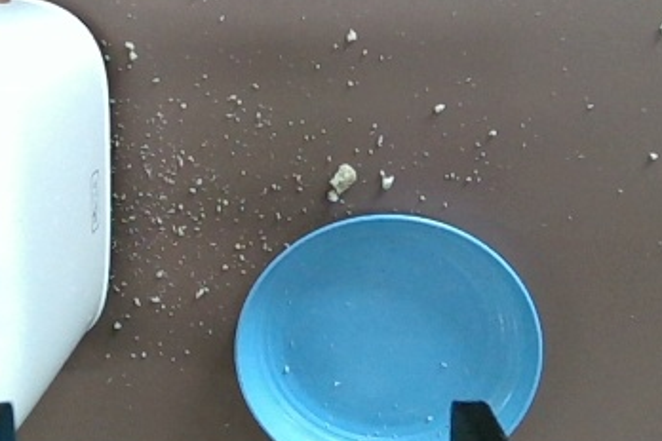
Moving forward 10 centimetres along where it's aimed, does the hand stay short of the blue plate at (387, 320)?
Yes
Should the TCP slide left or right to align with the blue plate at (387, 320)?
Right
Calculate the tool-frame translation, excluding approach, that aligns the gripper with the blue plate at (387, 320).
Right by 8.0 centimetres / down by 8.7 centimetres
